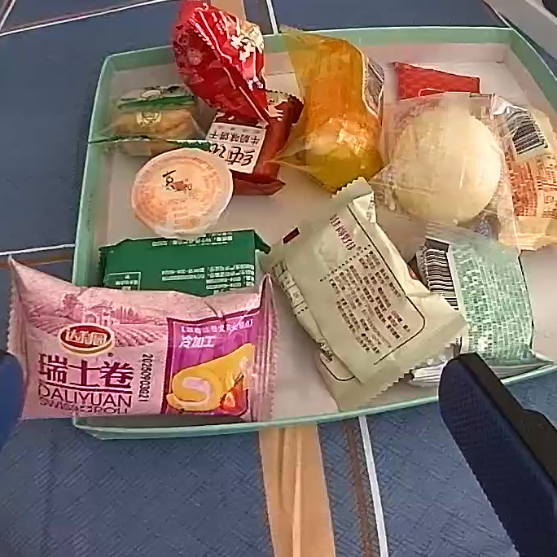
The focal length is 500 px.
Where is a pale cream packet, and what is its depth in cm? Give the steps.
Location: (353, 302)
Edges: (306, 332), (404, 262)
Apparent size = √((404 - 306)² + (332 - 262)²) = 120 px
True size ≈ 5.1 cm
Depth = focal length · true size / apparent size = 500 · 5.1 / 120 = 21.2 cm
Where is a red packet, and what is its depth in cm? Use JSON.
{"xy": [219, 58], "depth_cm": 24.6}
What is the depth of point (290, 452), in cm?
19.6
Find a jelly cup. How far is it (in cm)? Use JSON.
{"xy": [182, 192], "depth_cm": 23.1}
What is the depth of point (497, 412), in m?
0.077
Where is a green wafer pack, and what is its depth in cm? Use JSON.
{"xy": [186, 265], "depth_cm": 22.1}
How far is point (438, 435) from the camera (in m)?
0.191
